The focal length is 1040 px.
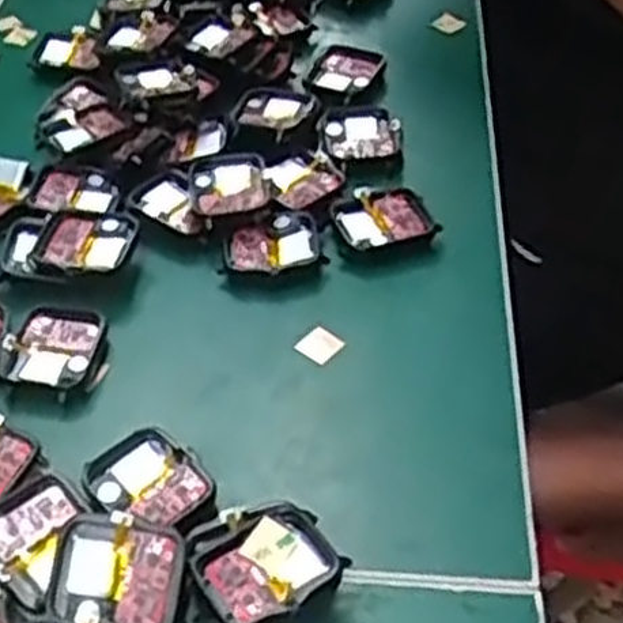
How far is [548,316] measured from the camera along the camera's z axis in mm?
795

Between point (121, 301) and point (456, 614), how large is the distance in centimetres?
19.7

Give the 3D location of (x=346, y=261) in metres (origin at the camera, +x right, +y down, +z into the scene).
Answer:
(0.015, -0.022, 0.463)

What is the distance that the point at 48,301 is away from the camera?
1.464 feet

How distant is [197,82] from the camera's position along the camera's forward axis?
1.732ft

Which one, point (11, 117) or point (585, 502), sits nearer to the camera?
point (11, 117)

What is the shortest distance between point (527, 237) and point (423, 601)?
0.421 meters

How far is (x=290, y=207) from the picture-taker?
1.600 ft

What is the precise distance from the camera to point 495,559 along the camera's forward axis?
361 mm

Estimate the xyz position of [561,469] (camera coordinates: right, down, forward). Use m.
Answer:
(0.213, 0.135, 0.911)

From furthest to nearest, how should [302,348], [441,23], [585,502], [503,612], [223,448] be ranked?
[585,502], [441,23], [302,348], [223,448], [503,612]

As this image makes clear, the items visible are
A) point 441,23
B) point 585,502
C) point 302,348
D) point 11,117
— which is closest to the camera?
point 302,348

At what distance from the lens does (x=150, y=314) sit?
1.476ft

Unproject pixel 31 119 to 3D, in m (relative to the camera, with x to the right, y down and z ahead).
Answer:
(-0.146, -0.100, 0.531)

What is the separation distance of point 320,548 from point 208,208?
18.4 centimetres

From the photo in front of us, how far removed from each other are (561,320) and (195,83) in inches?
15.16

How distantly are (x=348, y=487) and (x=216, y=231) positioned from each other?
14.0 cm

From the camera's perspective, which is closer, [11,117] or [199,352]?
[199,352]

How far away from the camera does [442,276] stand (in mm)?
465

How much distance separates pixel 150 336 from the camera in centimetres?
44.0

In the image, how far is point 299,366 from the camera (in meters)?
0.427

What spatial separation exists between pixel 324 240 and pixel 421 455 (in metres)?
0.115

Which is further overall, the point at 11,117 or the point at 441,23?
the point at 441,23
